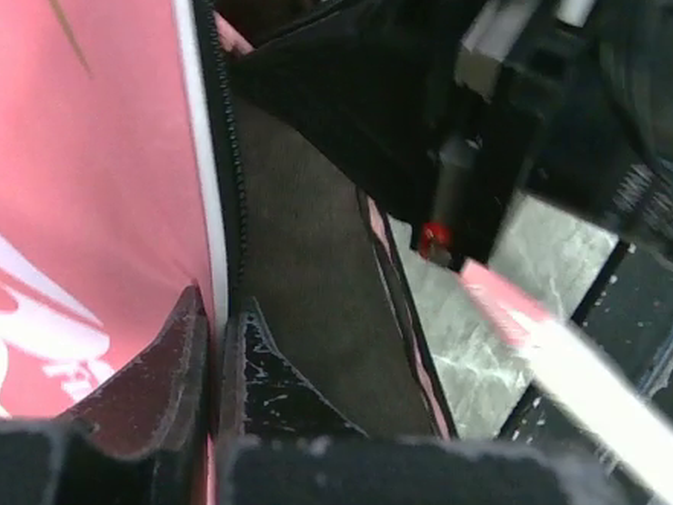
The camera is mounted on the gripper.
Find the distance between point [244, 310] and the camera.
Maybe 12.6 cm.
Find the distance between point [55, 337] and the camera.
Maybe 21.8 cm.
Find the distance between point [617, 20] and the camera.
Maybe 12.9 cm.
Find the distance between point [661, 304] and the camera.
Maybe 41.7 cm.
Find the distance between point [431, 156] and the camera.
Maybe 16.7 cm.
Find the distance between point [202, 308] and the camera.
Maybe 12.7 cm.
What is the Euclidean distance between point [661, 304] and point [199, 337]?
They're about 37.4 cm apart.
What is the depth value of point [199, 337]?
I'd estimate 11.0 cm.
